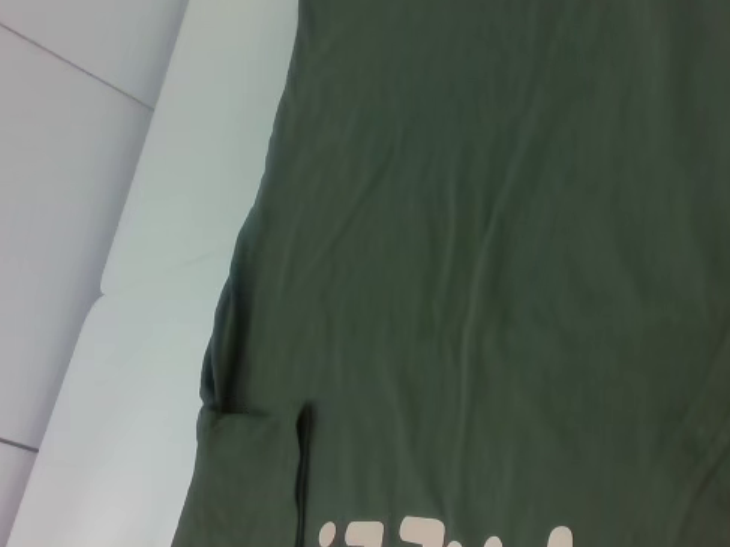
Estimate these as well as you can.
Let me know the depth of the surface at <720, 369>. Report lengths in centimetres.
The camera is 33.5 centimetres from the surface at <720, 369>.
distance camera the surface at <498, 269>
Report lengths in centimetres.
I'd estimate 45.3 centimetres.
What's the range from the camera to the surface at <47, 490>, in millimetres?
I'd say 829 millimetres.
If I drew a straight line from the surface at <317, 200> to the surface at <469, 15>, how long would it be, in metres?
roughly 0.161 metres
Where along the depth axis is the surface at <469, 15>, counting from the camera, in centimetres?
57.2 centimetres, roughly.
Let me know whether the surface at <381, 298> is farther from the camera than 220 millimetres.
yes
